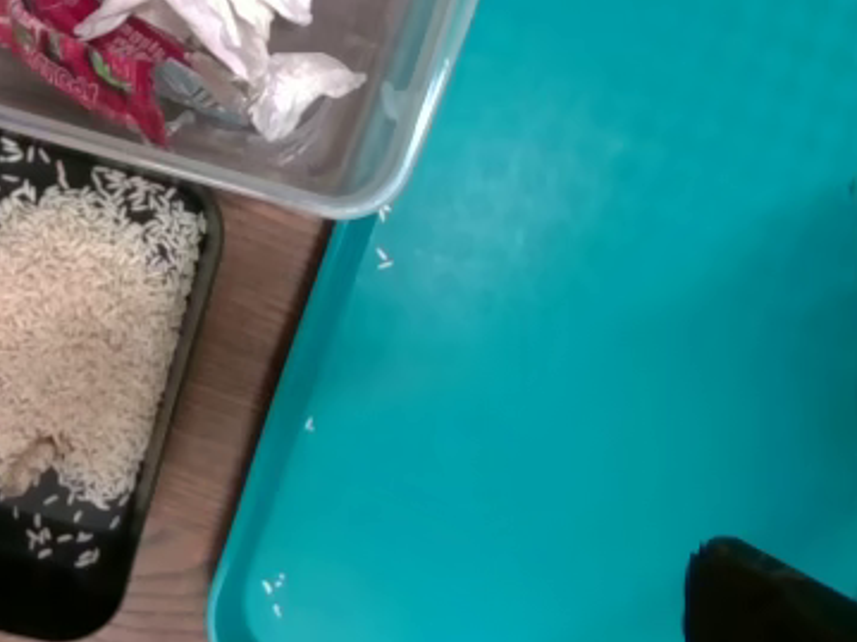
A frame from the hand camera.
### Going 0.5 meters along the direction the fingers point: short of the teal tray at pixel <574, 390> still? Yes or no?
no

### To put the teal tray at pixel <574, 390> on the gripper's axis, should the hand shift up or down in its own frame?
down

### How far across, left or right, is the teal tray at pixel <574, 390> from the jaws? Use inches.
right 4

